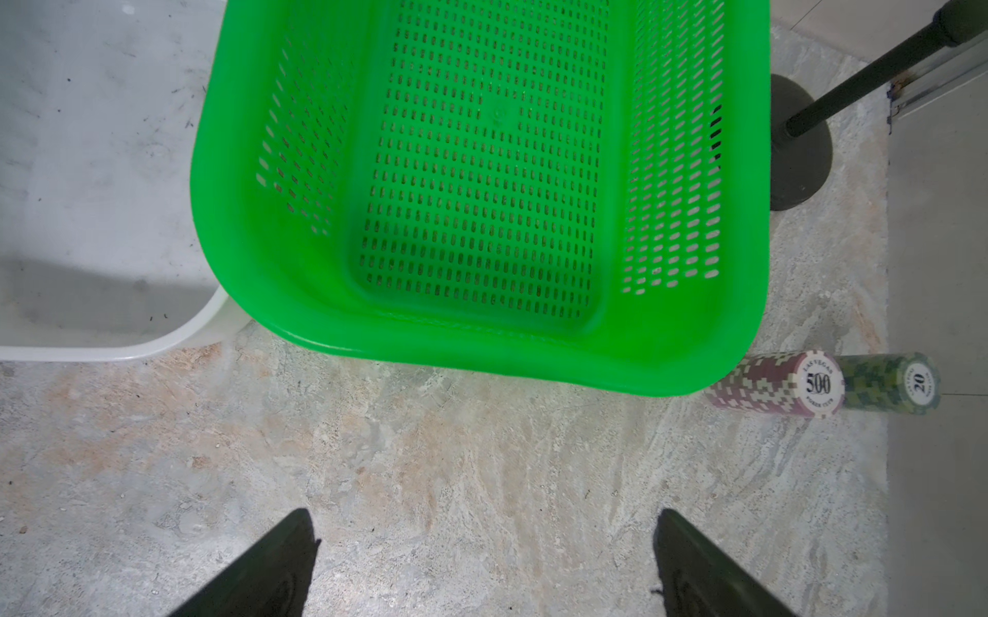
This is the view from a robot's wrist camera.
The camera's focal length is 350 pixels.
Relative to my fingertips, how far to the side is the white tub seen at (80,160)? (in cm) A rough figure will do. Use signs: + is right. -24
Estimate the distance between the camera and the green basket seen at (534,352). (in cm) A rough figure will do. 16
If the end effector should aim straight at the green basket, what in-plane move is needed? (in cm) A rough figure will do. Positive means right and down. [2, -1]
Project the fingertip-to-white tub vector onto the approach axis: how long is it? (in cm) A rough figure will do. 17
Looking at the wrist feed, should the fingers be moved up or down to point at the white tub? up
